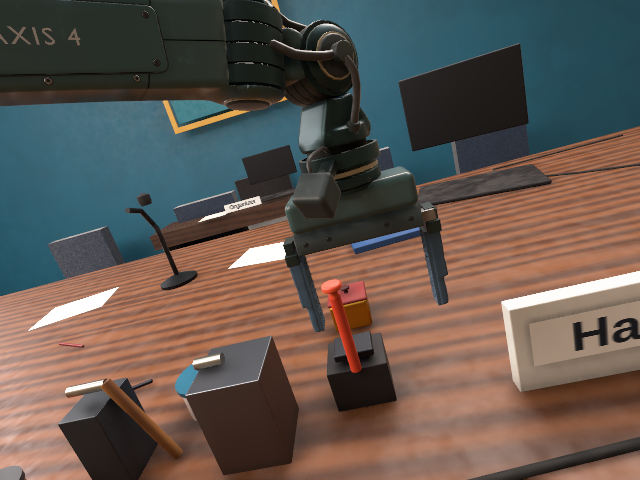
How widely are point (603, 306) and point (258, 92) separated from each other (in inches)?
18.79

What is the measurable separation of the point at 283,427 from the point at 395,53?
328.1 cm

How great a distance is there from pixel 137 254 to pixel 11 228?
1312 mm

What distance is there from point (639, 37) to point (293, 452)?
13.552 ft

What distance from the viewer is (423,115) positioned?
1.56 meters

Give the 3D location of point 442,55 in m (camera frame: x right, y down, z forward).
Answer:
(1.036, -1.561, 3.116)

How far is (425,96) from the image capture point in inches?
60.36

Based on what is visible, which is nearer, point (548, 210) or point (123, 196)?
point (548, 210)

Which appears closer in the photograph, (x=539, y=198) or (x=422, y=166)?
(x=539, y=198)

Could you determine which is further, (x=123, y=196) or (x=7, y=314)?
(x=123, y=196)

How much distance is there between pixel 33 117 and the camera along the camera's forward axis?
11.257 feet

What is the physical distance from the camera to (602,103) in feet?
10.43

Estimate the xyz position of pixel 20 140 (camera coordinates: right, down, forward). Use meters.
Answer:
(-2.850, -0.947, 3.504)

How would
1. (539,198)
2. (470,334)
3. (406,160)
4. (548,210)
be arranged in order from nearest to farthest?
(470,334) → (548,210) → (539,198) → (406,160)

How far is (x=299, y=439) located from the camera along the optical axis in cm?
53.0

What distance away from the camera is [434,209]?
316 millimetres

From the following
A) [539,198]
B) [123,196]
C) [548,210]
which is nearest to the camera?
[548,210]

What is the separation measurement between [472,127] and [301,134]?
4.678 ft

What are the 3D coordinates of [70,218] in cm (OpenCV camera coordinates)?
(-252.8, -21.8, 373.1)

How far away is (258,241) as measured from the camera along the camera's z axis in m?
1.64

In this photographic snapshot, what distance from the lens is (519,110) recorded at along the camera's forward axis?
1.45 m

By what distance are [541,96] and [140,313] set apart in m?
3.52

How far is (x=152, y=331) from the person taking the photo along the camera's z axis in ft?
3.41
